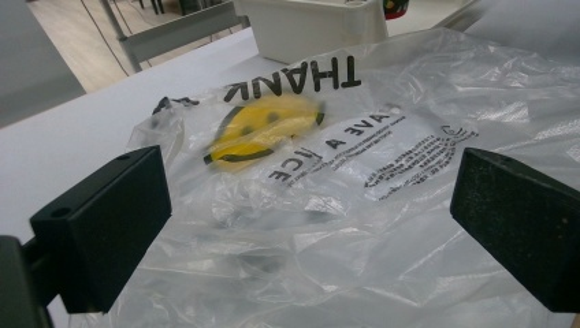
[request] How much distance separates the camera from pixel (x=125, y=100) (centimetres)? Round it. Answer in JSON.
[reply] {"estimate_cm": 37}
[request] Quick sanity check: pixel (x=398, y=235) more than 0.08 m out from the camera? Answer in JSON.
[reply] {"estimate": true}
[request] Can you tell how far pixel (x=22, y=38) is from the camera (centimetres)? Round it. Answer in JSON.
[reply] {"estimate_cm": 84}
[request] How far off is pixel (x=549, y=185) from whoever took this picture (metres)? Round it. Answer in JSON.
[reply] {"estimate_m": 0.07}
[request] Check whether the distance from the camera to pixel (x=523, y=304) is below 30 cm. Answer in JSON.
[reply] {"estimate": true}
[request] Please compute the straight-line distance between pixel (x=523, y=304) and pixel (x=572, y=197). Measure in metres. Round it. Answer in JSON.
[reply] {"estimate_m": 0.10}
